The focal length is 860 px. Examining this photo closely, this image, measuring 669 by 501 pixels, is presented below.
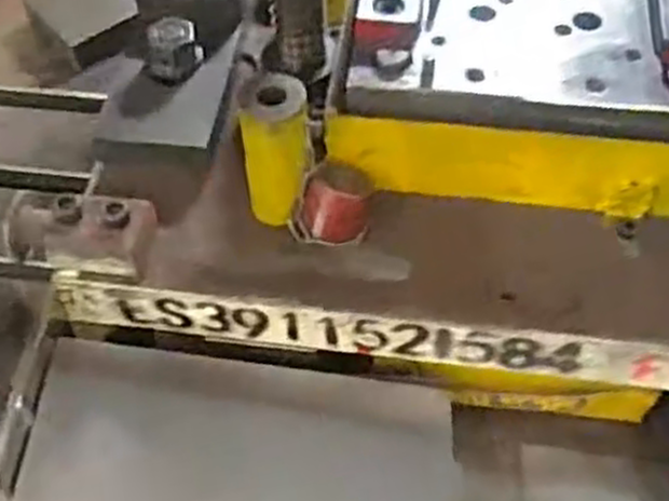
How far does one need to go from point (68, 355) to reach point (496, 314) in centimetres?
26.9

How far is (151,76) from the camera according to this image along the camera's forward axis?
0.615 m

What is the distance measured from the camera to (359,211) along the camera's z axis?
53.4cm

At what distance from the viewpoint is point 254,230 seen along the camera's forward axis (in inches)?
22.30

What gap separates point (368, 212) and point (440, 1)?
147mm

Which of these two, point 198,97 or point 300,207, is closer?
point 300,207

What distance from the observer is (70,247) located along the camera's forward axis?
0.519 metres

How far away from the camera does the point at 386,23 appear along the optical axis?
53.7 cm

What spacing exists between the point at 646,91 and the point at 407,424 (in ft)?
0.816

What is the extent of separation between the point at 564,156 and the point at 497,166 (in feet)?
0.134

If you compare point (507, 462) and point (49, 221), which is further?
point (507, 462)

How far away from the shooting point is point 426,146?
0.552 meters

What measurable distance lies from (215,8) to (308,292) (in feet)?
0.806

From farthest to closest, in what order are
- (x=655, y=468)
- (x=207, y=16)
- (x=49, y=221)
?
1. (x=207, y=16)
2. (x=655, y=468)
3. (x=49, y=221)

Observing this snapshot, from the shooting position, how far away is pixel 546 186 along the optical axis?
55.7 centimetres

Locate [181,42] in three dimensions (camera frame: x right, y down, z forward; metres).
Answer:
(-0.108, -0.146, 0.607)

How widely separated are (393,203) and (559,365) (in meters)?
0.144

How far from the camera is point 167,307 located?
1.805 ft

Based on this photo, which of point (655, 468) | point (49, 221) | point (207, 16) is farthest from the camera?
point (207, 16)

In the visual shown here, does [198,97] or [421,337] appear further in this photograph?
[198,97]

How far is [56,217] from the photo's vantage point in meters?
0.518

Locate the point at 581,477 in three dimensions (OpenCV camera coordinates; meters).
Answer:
(0.169, 0.156, 0.596)

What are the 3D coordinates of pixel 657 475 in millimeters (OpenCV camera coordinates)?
(215, 150, 582)
